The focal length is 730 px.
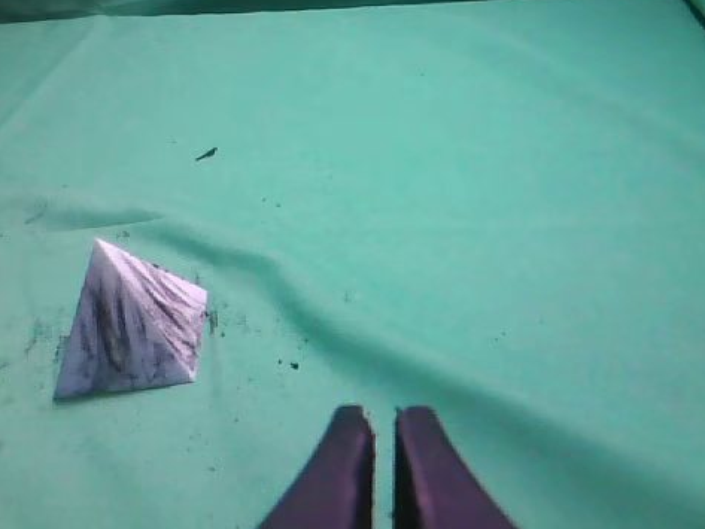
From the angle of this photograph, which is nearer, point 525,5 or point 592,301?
point 592,301

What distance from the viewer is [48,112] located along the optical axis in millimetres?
551

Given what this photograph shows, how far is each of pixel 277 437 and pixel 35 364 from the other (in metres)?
0.125

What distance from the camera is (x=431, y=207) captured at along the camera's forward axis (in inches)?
16.26

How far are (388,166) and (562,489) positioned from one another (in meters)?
0.242

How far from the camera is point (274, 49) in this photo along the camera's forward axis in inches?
24.03

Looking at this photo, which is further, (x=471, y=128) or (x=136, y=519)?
(x=471, y=128)

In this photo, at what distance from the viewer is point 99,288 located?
0.316m

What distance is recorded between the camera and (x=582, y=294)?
1.135ft

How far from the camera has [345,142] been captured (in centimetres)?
48.1

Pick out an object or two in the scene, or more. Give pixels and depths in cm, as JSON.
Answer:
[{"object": "pyramid", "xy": [136, 328], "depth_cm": 32.0}]

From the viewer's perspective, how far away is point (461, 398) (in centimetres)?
30.2

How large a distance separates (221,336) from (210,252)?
0.067m

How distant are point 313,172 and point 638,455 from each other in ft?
0.847

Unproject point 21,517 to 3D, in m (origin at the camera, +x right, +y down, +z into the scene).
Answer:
(-0.121, 0.092, 0.278)

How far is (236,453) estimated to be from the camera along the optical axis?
0.291 metres

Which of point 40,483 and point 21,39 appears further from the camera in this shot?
point 21,39

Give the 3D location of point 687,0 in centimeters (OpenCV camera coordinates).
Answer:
(28.7, -22.6, 61.3)
